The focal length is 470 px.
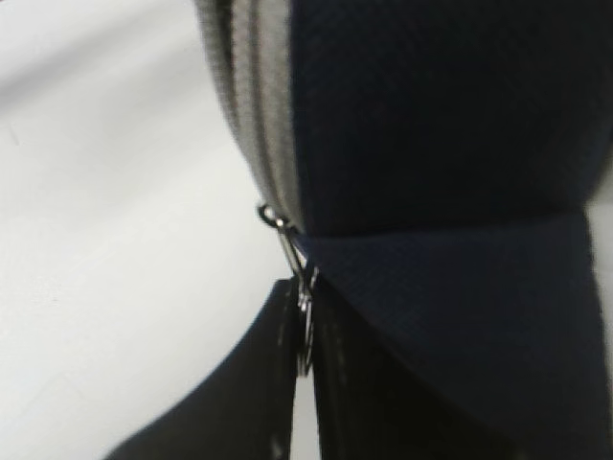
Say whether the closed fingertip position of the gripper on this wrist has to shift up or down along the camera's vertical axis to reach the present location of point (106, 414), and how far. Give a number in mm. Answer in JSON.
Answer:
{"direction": "down", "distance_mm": 56}

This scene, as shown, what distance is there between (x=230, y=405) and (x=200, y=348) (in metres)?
0.140

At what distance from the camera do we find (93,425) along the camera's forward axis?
7.44 inches

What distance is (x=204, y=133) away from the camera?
29.9 cm

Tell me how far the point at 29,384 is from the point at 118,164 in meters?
0.141

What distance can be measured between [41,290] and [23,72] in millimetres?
268

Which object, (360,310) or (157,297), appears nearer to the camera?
(360,310)

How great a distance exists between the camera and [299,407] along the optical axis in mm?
172

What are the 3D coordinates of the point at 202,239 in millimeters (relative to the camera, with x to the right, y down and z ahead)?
(-54, 14, 240)

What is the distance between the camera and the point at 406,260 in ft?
0.312

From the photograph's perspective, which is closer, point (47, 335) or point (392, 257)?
point (392, 257)

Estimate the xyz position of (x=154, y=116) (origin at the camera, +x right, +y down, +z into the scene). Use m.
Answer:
(-0.107, -0.066, 0.327)

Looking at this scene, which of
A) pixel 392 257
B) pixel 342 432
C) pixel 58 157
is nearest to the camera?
pixel 342 432

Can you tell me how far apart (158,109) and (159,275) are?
0.147 metres

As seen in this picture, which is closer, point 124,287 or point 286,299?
point 286,299

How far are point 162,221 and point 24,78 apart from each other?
26.1 cm

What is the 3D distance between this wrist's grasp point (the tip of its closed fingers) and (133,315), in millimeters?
129

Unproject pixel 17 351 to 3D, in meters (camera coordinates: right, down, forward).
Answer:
(-0.137, 0.065, 0.223)

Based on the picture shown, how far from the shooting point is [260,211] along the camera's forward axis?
9.50 inches

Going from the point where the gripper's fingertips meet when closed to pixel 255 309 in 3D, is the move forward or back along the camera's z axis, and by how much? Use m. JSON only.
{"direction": "forward", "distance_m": 0.084}

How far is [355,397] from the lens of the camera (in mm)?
70

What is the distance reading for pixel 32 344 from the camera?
0.223 m

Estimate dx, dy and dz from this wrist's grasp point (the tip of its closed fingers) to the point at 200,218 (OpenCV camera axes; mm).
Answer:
(-56, -22, 129)

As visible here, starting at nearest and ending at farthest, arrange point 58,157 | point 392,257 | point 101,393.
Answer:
point 392,257, point 101,393, point 58,157

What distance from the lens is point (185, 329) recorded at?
208mm

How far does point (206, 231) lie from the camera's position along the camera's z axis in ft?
0.797

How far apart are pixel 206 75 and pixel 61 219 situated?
143 mm
